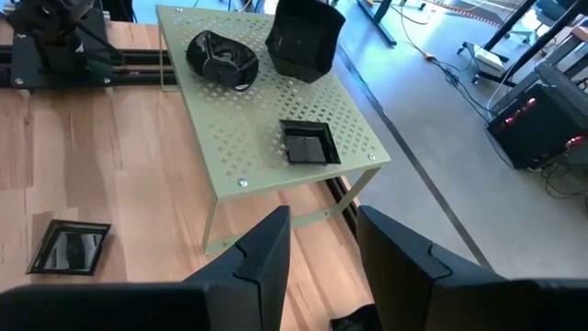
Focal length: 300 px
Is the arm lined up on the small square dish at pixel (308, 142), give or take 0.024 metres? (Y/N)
N
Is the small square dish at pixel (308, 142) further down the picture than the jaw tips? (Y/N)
N
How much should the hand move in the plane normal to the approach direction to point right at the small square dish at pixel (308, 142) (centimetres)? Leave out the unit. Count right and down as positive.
(-0.2, 3.9)
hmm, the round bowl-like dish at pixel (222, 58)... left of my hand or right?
left
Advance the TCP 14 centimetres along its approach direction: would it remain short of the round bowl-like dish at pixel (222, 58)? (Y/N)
Y
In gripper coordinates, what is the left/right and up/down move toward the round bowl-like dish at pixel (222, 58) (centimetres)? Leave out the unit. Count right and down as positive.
(-10.5, -5.3)
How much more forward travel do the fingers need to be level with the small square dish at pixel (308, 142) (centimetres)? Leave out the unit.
23.4
